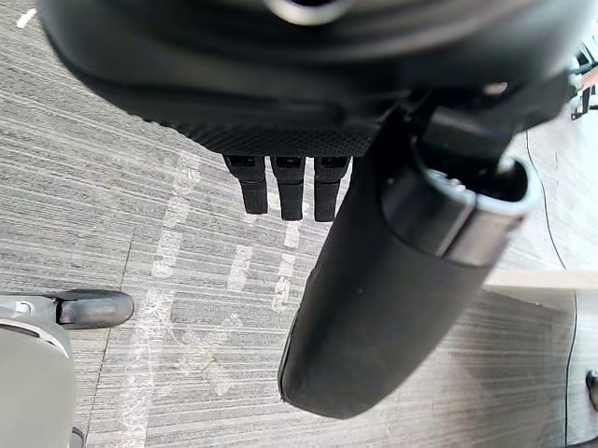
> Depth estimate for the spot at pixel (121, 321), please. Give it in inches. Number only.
20.5
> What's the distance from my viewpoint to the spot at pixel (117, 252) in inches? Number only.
21.4
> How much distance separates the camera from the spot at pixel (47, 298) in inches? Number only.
18.3
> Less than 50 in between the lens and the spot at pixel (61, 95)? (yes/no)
yes
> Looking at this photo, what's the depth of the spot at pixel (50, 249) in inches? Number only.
19.4
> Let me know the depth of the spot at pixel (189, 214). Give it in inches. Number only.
24.4
